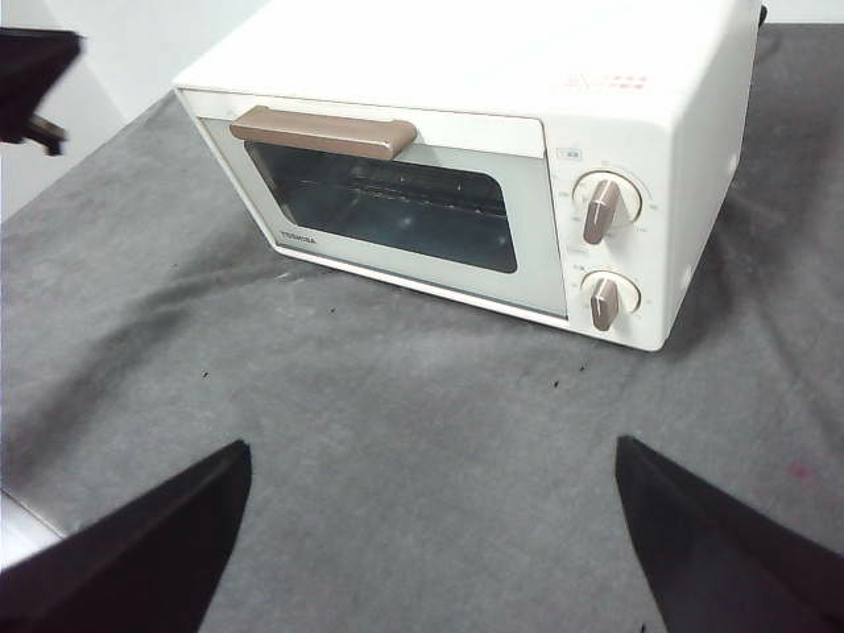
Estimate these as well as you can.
Reaching the oven @ x=658, y=119 means the fingers travel 10.3 cm right, 5.7 cm up and 18.2 cm forward.
